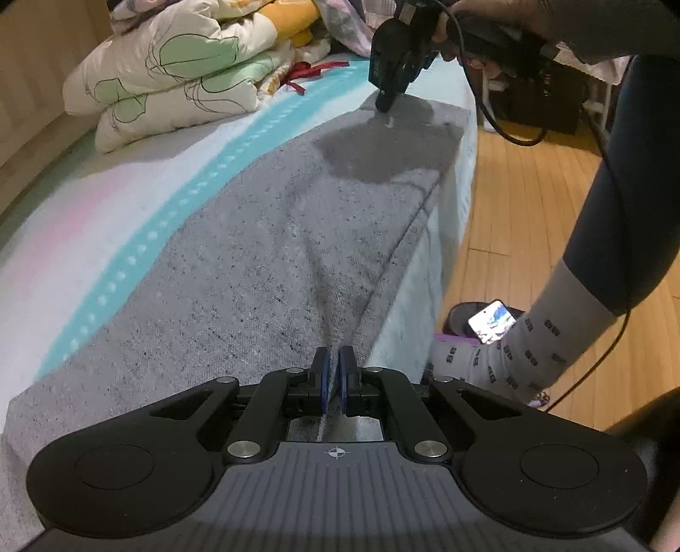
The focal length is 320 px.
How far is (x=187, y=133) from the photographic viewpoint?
0.479 metres

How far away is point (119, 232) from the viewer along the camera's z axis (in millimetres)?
305

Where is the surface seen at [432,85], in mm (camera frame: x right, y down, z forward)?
(153, -320, 415)

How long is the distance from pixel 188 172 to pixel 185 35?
220 mm

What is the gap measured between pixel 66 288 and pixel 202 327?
0.243 m

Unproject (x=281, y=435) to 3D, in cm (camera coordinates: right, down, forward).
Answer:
(-1.3, 3.7, 7.0)

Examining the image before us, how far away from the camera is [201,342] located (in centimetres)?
16.9

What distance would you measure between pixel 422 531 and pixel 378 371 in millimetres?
63

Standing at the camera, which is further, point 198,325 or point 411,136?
point 411,136

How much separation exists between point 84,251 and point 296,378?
1.232ft

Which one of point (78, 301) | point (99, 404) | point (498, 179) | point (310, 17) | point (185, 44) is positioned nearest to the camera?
point (99, 404)

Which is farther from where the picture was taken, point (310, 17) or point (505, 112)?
point (505, 112)

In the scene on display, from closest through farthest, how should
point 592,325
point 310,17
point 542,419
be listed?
point 542,419 < point 592,325 < point 310,17

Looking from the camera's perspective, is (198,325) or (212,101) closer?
(198,325)

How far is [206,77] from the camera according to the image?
0.415 metres

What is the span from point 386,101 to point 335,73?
324 mm

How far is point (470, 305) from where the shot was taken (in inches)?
19.97

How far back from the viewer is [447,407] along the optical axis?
7.8cm

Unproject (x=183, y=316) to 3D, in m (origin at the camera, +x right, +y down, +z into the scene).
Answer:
(-0.096, 0.020, 0.183)

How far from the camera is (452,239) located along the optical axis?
0.970ft

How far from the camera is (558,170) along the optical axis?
74.7cm

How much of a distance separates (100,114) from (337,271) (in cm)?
81.2

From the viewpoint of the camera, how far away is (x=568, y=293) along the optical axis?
0.218 m
